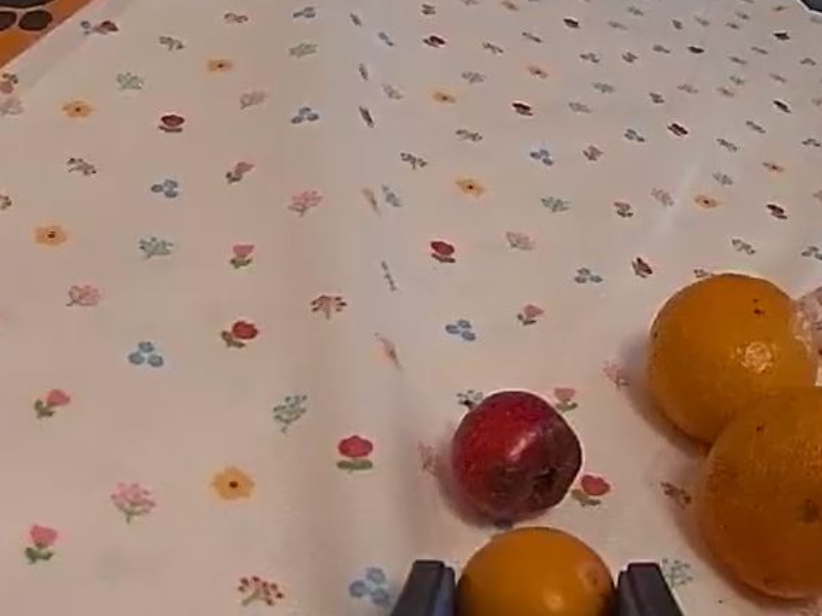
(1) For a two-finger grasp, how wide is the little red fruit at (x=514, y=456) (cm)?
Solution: 2.6 cm
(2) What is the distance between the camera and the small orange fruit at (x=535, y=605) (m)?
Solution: 0.144 m
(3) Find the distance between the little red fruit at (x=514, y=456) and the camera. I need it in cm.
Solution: 19.4 cm
